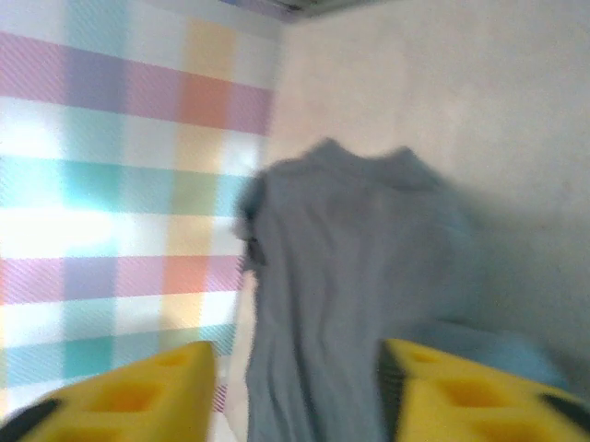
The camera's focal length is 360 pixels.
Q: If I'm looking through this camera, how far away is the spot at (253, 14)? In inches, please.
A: I'd estimate 25.6 inches.
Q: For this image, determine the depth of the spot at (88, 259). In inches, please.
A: 25.9 inches or so.
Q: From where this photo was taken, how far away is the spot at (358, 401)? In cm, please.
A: It's roughly 41.8 centimetres from the lens.
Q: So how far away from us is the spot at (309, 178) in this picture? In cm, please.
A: Estimated at 55.3 centimetres.
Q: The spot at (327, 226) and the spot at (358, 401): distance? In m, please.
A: About 0.222 metres, straight-line.
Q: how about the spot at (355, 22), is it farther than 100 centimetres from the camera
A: No
